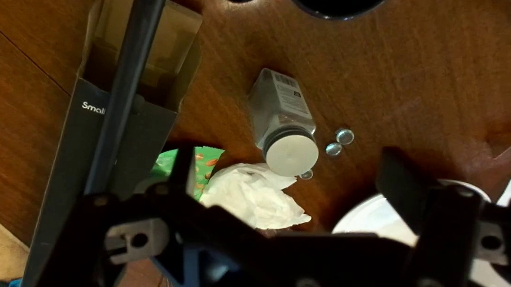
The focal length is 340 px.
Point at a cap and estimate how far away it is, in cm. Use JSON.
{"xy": [291, 156], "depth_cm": 27.2}
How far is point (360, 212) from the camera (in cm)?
44.6
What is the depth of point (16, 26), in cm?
31.1
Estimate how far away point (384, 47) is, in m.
0.336
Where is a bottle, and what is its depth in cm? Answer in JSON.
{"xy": [280, 104], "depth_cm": 28.9}
